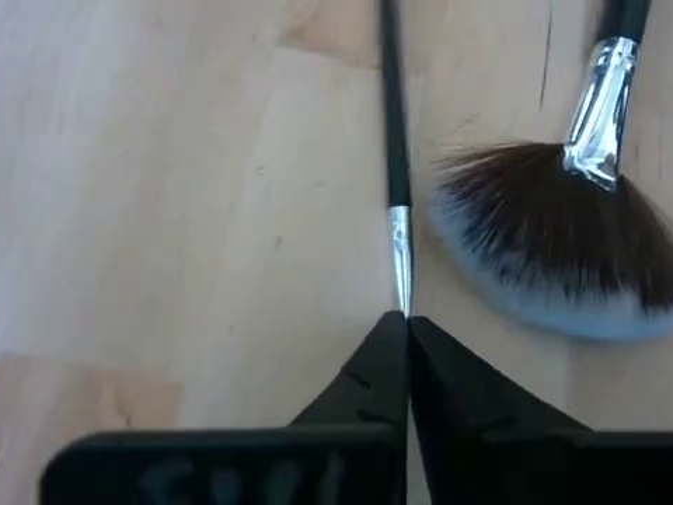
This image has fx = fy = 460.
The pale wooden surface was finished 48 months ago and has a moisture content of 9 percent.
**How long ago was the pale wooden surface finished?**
48 months ago

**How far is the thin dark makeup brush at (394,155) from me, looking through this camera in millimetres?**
The distance between the lens and the thin dark makeup brush at (394,155) is 105 mm.

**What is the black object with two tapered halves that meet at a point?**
The jaws of a gripper

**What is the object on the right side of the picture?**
A fan-shaped brush

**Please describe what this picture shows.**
A black gripper is positioned at the tip of a thin, dark-handled brush on a pale wooden surface, with a fan-shaped brush lying to the right.

